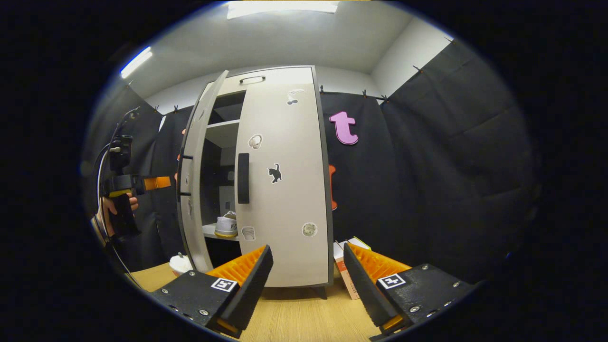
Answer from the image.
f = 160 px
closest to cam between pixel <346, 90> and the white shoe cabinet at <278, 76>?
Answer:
Looking at pixel <346, 90> and the white shoe cabinet at <278, 76>, the camera sits closer to the white shoe cabinet at <278, 76>.
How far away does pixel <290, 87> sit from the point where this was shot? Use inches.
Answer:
The distance from the camera to pixel <290, 87> is 20.0 in.
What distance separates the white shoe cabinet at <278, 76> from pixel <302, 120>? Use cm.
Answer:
Measured in 3D, the distance from the white shoe cabinet at <278, 76> to pixel <302, 120> is 30.9 cm.
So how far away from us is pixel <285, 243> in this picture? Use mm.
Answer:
The range from the camera to pixel <285, 243> is 405 mm.
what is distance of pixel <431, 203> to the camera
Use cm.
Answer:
The depth of pixel <431, 203> is 60.9 cm.
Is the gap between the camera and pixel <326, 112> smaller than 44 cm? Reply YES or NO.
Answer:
NO.
